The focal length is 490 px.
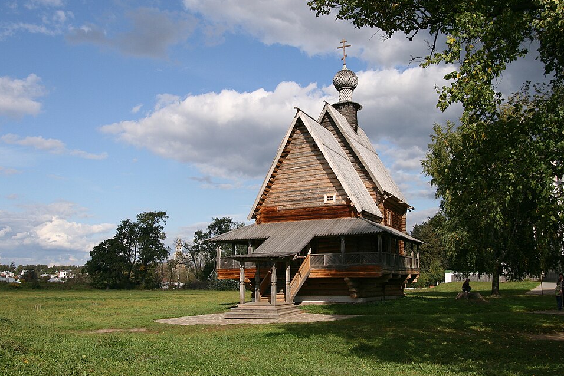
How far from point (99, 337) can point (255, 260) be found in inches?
404

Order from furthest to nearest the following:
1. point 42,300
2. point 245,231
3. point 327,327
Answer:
point 42,300, point 245,231, point 327,327

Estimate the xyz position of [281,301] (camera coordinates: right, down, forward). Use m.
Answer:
(-0.04, 5.90, 25.81)

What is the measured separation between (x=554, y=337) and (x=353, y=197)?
13938 mm

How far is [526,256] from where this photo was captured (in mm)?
31002

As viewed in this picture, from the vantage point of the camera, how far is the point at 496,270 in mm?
31825

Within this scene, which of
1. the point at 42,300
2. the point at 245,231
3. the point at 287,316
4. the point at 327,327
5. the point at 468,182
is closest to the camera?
the point at 468,182

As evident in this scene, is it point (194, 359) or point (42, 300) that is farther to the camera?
point (42, 300)

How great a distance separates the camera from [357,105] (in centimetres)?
3913

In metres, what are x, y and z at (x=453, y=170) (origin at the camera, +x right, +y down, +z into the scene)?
(4.21, -0.43, 12.01)

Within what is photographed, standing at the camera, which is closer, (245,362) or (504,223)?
(245,362)

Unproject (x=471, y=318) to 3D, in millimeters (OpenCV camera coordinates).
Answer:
(7206, 4959, 18803)

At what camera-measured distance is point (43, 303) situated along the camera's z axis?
31.4 m

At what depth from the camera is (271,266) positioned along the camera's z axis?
28.2 m

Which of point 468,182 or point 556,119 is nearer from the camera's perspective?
point 556,119

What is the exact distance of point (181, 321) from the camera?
20.0 metres

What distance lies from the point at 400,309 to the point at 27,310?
60.9 ft

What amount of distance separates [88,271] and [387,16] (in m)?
64.7

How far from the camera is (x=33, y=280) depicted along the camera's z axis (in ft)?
222

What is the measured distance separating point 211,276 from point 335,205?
52804mm

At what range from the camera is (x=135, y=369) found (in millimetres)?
9640

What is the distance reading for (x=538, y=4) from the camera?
942 centimetres

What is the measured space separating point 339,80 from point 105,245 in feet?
150
